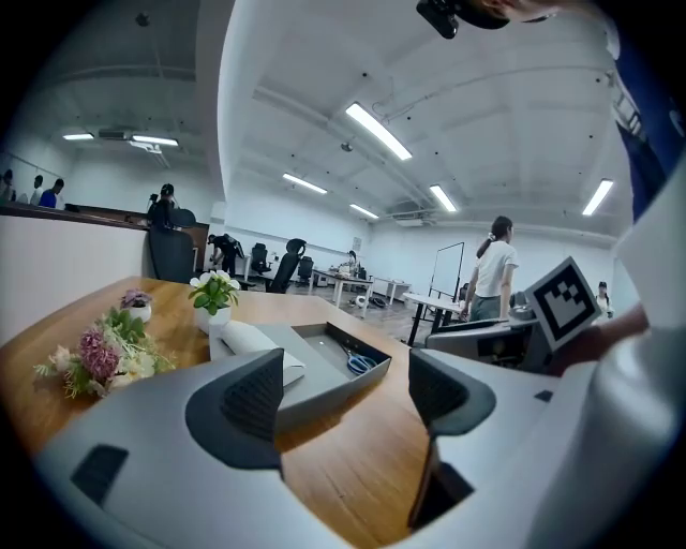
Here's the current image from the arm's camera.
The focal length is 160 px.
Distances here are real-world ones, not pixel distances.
how far away is the spot at pixel 441,179 from the spot at pixel 234,167 About 5.32m.
Can you tell how far the spot at pixel 441,179 is from the camera? That's 3.46m.
Hey, which is nearer the camera, the spot at pixel 234,167 or the spot at pixel 367,209? The spot at pixel 234,167 sits closer.
Depth estimate for the spot at pixel 197,287, please. I'd estimate 0.29m.
Please tell me the depth of the spot at pixel 392,254 as seen from the camera. Estimated at 5.77m.
Find the distance between the spot at pixel 324,390 and the camera. Roughly 0.19m from the viewpoint.
